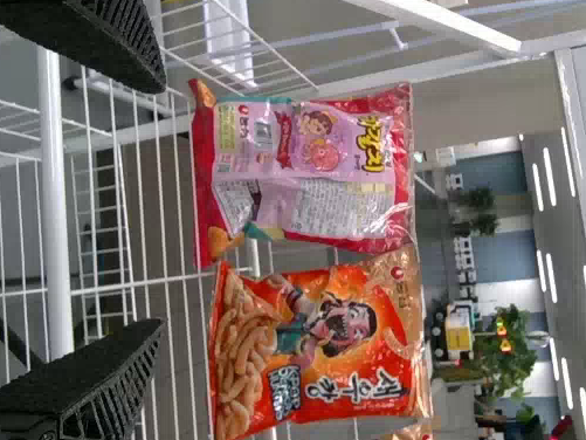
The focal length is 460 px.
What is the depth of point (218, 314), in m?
0.411
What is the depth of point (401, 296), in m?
0.440
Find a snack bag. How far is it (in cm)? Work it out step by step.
Position in the image: (319, 344)
Opposite edges: (209, 357), (421, 336)
Apparent span = √((421 - 209)² + (357 - 336)²) = 213 px
True span ≈ 19.8 cm
Distance from the camera = focal length × true span / apparent span = 460 × 19.8 / 213 = 42.8 cm
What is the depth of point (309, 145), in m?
0.421
